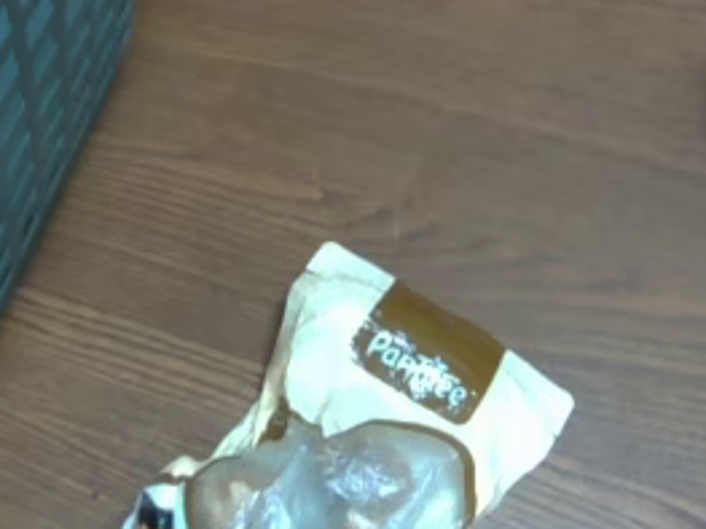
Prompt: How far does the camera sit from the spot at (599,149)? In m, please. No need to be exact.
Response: I'd estimate 0.57 m.

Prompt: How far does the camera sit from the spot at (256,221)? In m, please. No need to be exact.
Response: I'd estimate 0.51 m.

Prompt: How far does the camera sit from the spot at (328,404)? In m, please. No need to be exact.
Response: I'd estimate 0.43 m.

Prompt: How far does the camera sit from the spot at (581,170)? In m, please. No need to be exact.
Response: I'd estimate 0.56 m.

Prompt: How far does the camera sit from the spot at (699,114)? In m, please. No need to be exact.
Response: I'd estimate 0.60 m.

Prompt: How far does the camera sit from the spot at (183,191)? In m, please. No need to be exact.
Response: I'd estimate 0.52 m.

